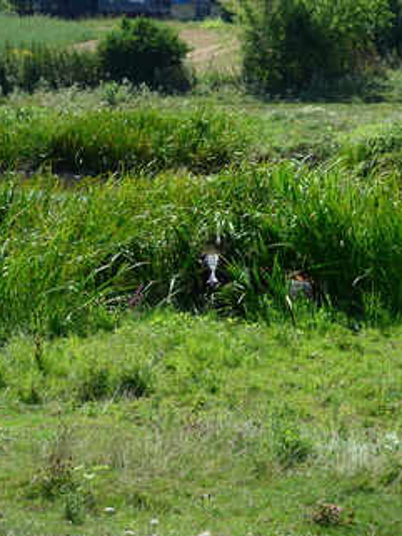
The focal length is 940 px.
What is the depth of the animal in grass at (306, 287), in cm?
842.2
